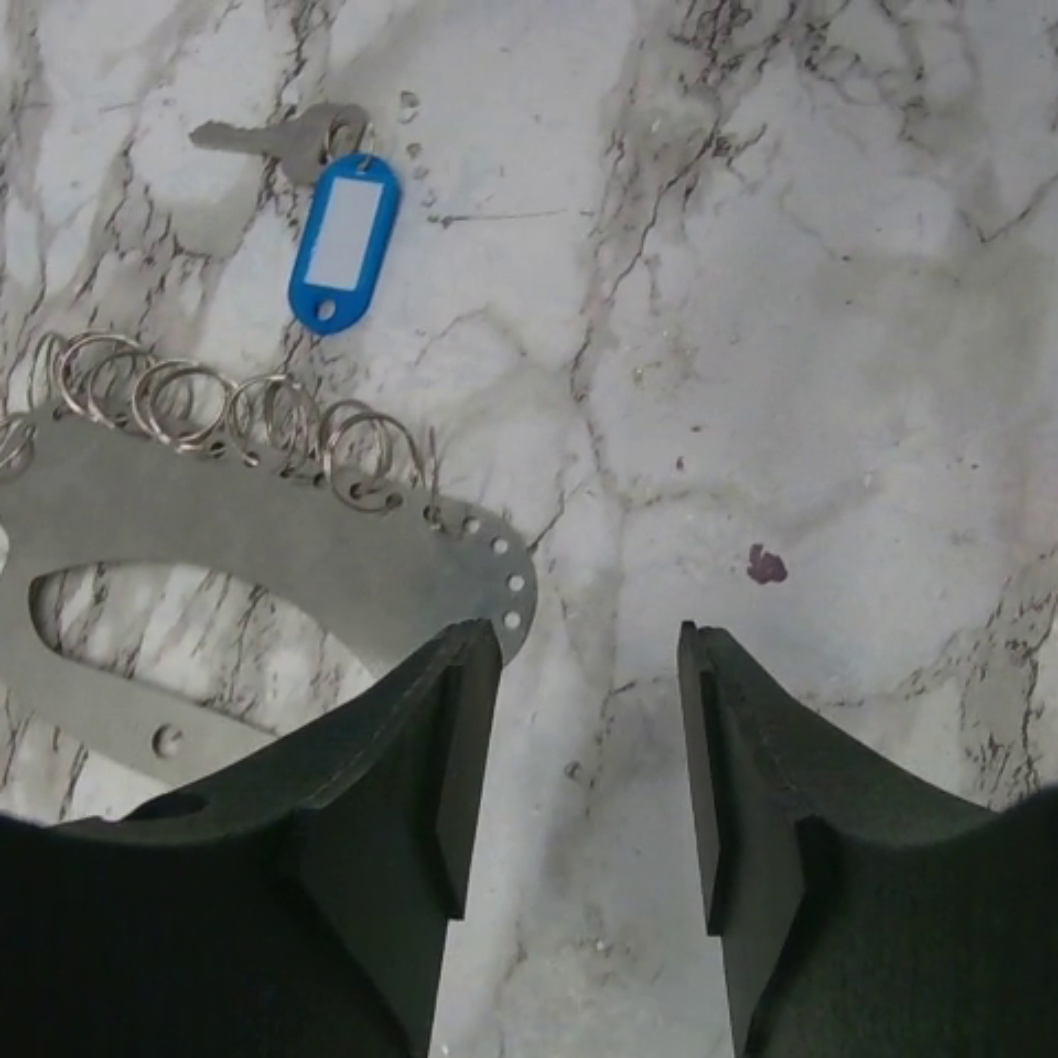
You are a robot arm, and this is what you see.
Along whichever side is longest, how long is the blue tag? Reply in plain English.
The longest visible dimension of the blue tag is 4.9 centimeters.
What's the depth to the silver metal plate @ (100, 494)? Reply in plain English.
Looking through the camera, the silver metal plate @ (100, 494) is about 22.2 centimeters away.
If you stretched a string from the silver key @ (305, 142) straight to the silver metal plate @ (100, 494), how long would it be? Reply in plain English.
The actual distance between the silver key @ (305, 142) and the silver metal plate @ (100, 494) is close to 10.9 centimeters.
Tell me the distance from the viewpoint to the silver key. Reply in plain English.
In camera coordinates, the silver key has a depth of 23.3 centimeters.
